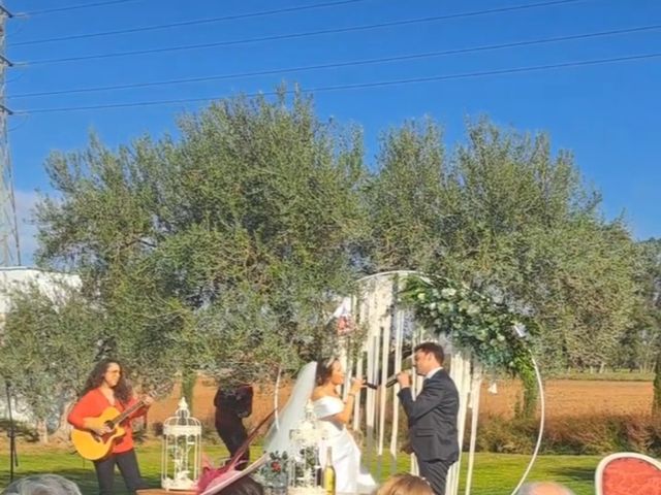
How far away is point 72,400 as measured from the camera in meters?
12.4

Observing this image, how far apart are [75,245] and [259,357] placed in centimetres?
275

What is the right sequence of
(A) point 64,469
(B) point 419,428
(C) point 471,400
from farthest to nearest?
1. (A) point 64,469
2. (C) point 471,400
3. (B) point 419,428

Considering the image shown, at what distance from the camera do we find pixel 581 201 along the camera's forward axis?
9.80 metres

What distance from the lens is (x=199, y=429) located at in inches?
315

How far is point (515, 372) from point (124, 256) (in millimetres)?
3743

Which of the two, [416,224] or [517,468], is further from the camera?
[517,468]

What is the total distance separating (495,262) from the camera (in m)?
8.80

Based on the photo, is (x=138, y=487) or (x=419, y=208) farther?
(x=419, y=208)

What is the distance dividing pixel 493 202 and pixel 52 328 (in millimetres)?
4721

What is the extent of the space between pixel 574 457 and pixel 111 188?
420 inches

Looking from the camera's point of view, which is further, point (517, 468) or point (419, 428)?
point (517, 468)

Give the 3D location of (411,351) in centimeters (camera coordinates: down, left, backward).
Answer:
(83, -65, -877)

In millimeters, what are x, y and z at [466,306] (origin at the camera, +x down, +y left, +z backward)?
(428, -979, -7895)

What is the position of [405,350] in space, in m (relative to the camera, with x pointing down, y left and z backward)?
(0.83, -0.61, -8.87)

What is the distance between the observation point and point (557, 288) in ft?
29.3

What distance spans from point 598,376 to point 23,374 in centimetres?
2447

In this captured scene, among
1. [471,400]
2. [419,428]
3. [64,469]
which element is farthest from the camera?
[64,469]

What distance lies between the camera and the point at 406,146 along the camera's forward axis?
9703 millimetres

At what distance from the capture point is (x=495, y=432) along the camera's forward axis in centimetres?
1934

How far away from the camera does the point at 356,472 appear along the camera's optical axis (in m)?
7.39

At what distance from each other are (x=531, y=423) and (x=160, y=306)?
1202 cm

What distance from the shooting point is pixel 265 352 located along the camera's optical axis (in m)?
8.55
